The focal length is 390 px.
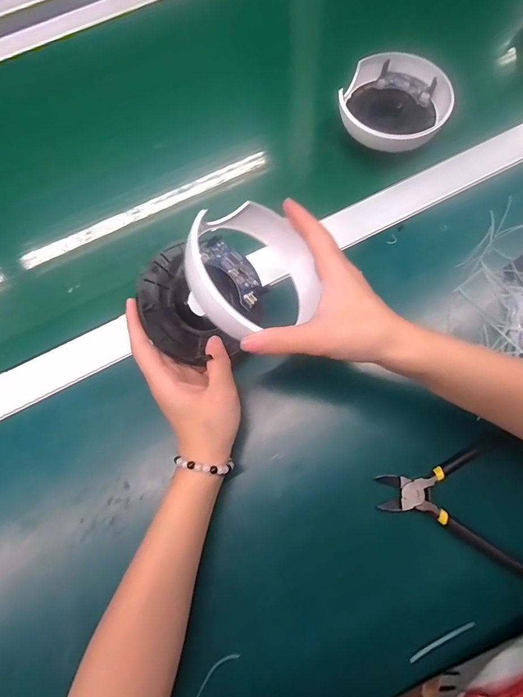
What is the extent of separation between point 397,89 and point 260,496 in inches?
17.56

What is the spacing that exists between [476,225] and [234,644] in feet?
1.422

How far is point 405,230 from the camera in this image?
1.281 feet

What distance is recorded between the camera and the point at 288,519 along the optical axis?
0.331 metres

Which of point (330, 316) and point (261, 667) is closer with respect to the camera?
point (330, 316)

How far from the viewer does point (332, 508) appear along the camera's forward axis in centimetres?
33.1

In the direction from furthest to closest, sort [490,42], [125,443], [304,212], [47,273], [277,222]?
[490,42] > [47,273] > [125,443] > [277,222] > [304,212]

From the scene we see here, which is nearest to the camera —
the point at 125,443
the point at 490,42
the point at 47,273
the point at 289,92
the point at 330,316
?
the point at 330,316

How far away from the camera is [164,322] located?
307 millimetres

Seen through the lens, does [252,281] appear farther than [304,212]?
Yes

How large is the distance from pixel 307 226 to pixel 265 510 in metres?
0.231

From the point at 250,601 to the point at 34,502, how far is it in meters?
0.197

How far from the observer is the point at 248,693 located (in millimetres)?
302

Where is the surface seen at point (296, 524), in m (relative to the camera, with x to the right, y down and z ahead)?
(0.029, 0.144, 0.331)

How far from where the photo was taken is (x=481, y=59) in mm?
1438

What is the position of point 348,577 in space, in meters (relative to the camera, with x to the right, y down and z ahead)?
(0.070, 0.183, 0.325)

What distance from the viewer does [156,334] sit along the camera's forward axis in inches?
11.97

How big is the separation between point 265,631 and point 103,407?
0.225m

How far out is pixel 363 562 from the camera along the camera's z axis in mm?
325

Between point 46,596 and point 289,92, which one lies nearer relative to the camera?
point 46,596

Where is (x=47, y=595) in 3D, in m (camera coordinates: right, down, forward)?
(-0.171, 0.196, 0.328)

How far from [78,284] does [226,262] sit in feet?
0.578

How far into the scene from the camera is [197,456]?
0.956 ft
